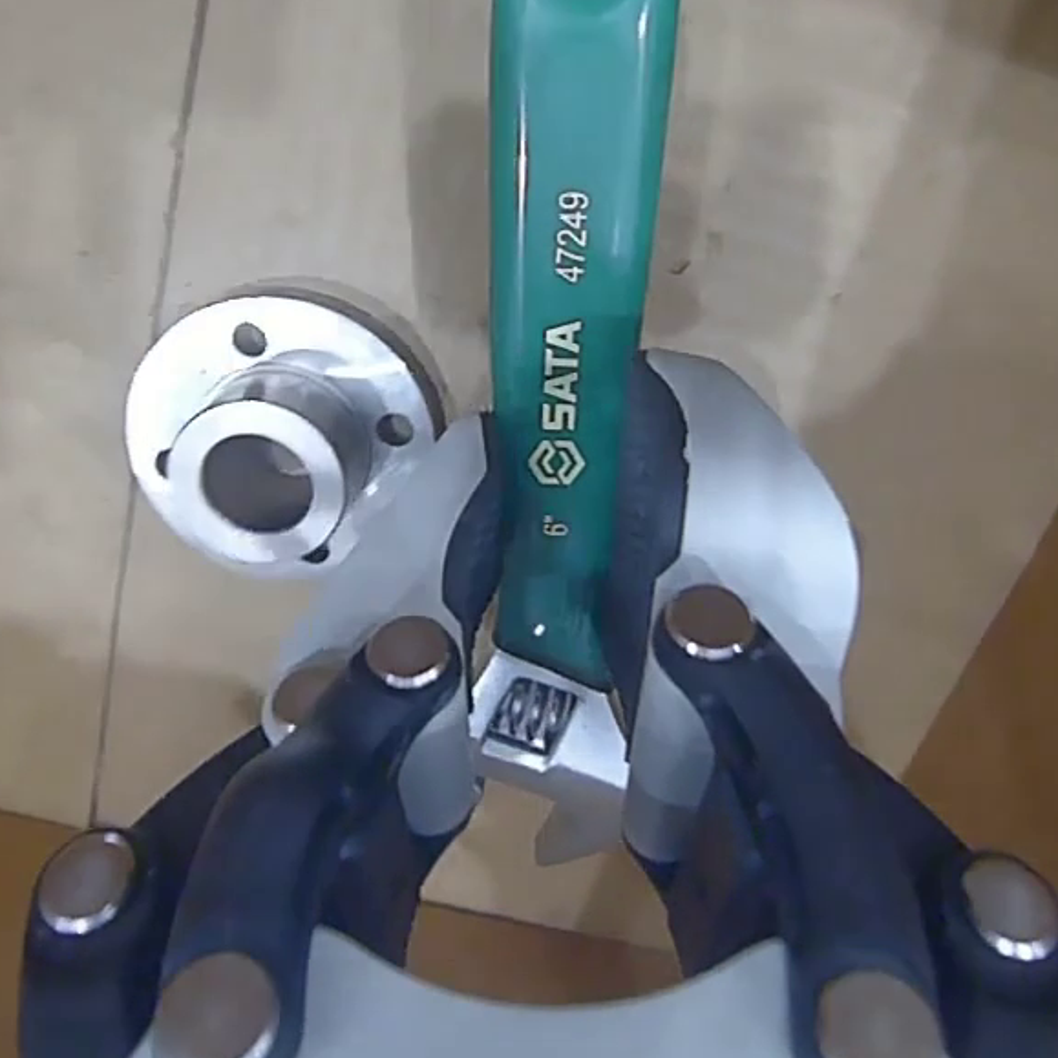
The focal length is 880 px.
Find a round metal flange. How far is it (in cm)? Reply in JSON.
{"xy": [273, 419], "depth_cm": 14.3}
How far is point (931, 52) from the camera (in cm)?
14.0
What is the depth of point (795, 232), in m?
0.151
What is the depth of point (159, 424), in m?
0.158
